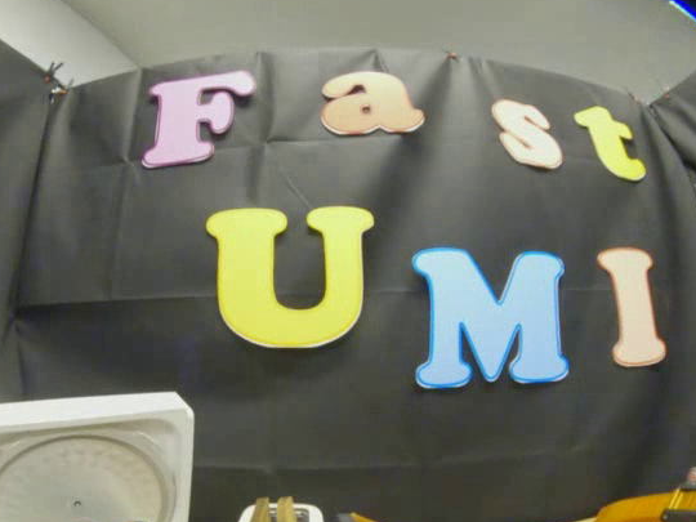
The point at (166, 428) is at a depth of 34.5 cm.
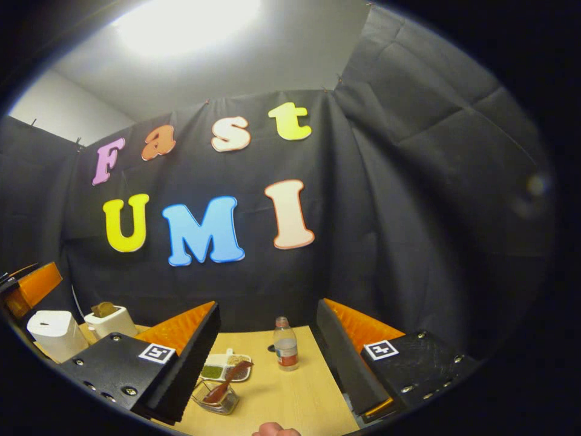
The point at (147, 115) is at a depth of 168.6 cm.
